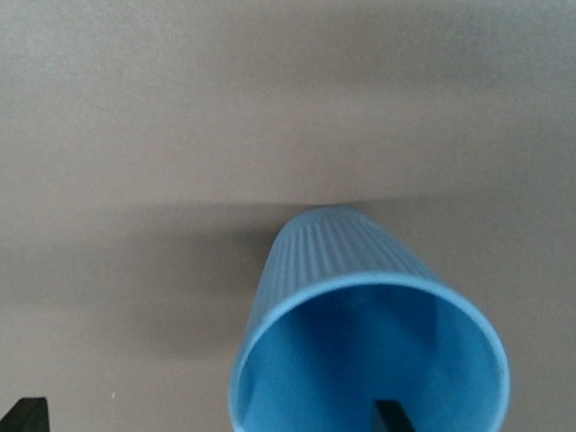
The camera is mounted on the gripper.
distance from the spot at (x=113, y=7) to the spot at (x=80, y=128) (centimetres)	5.3
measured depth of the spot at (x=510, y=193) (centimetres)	25.9
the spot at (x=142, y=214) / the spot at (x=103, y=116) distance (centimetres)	4.8
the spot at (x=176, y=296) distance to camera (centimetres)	26.3
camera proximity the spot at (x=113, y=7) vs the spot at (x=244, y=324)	spot at (x=113, y=7)
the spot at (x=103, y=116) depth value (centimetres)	23.4
